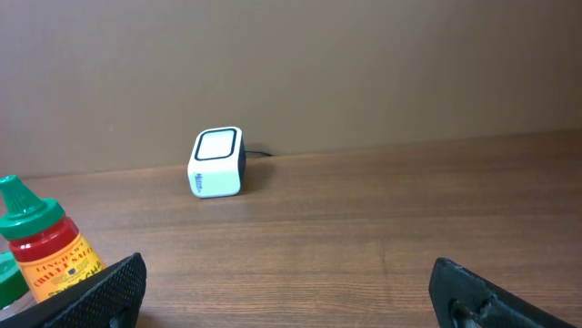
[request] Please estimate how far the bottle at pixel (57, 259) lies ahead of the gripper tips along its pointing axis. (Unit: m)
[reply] 0.108 m.
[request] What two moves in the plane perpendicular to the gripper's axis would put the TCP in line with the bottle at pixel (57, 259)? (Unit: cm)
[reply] 18.5 cm to the left and 9.6 cm down.
